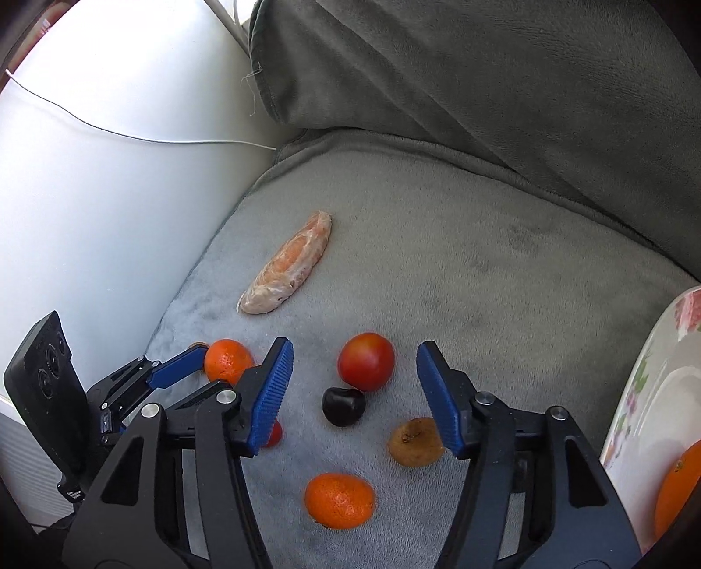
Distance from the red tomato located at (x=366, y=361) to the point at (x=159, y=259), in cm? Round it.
About 28 cm
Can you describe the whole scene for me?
A black gripper with blue pads reaches over a soft gray cloth with small fruits scattered on it, including orange, red, brown and nearly black ones. A peeled citrus segment lies farther back, and part of a white dish with a floral pattern shows at the right edge. A smooth white surface rises on the left.
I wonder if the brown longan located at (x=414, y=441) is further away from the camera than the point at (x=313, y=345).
Nope
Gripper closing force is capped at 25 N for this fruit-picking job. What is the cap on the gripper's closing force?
25 N
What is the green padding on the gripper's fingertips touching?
The fingertip padding is blue, not green, and it isn't gripping anything between the fingers.
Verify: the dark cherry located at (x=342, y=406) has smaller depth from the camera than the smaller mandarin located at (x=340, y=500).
Nope
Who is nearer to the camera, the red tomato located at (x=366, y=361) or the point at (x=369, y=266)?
The red tomato located at (x=366, y=361)
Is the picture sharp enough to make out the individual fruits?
Yes, the fruits are in fairly clear focus under soft, even light.
